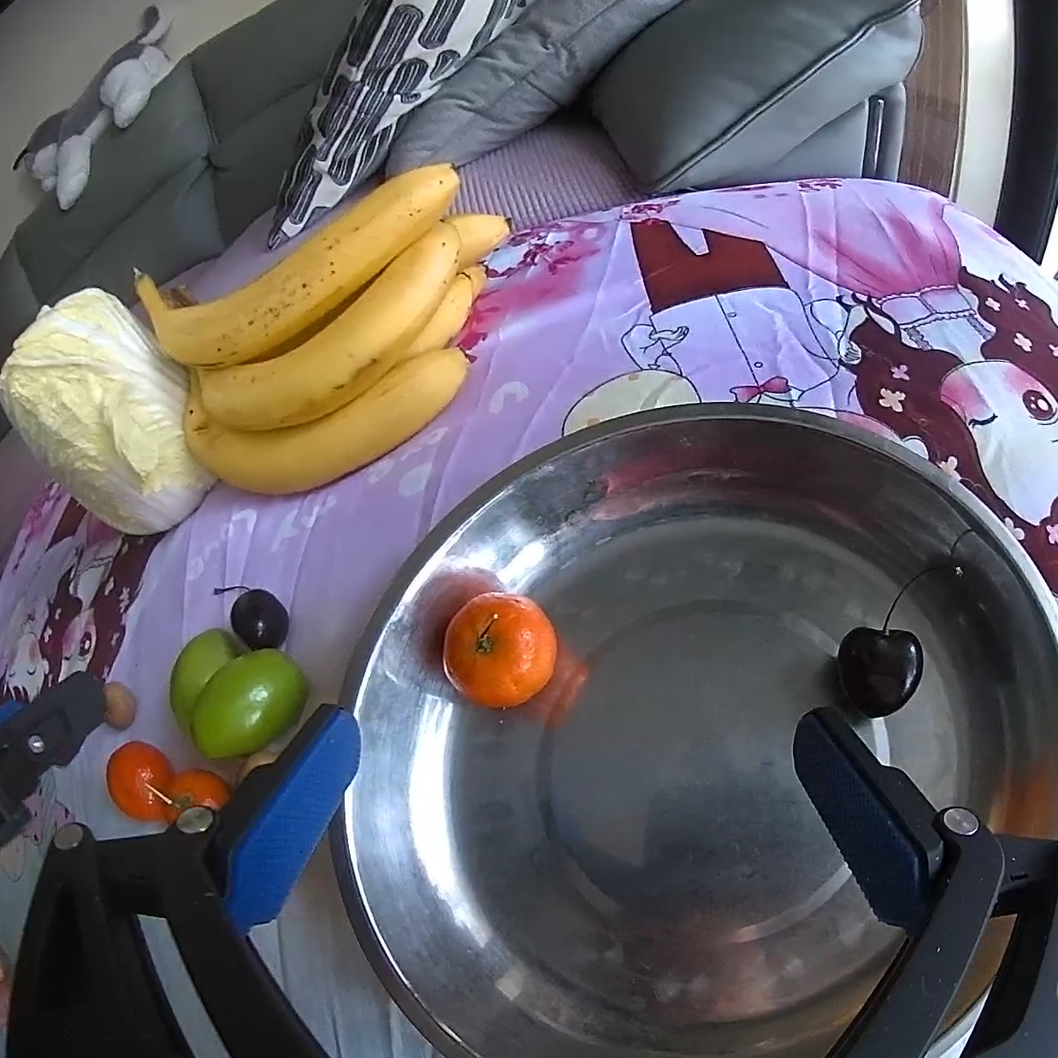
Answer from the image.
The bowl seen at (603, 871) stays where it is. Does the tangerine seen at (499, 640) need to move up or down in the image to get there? Down.
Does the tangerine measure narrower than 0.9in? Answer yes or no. No.
